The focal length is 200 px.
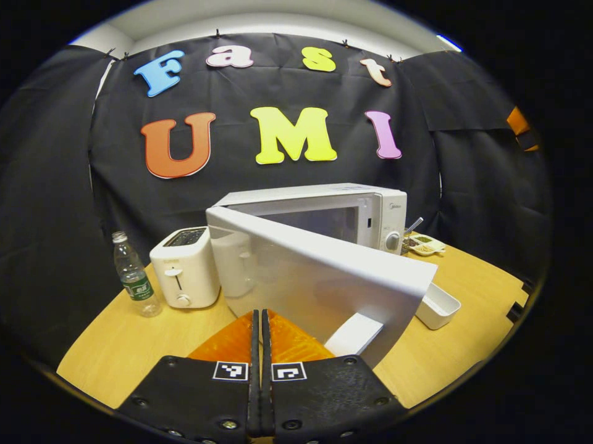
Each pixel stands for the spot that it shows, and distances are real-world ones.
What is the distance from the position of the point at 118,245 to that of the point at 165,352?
0.241 m

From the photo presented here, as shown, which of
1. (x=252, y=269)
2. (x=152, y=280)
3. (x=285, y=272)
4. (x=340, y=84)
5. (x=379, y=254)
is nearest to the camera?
(x=379, y=254)

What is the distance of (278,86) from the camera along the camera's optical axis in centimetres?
68.1

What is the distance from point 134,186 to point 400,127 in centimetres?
126.6

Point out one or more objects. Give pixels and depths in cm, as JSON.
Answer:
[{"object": "handle", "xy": [354, 333], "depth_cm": 9.9}]

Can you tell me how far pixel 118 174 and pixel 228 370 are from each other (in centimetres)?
83.0

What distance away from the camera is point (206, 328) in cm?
29.6

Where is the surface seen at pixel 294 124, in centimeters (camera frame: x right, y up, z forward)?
(0.6, 46.9, 74.3)

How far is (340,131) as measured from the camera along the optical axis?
800mm

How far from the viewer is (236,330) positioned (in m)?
0.102

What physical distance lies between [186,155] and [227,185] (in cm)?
21.3

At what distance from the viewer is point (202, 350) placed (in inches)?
2.91

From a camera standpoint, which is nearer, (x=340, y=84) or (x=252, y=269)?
(x=252, y=269)

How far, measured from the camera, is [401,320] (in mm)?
91

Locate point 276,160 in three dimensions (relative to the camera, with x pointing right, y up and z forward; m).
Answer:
(-0.074, 0.278, 0.748)

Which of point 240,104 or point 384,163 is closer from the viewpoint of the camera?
point 240,104

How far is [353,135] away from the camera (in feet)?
2.666

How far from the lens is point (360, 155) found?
0.830 meters
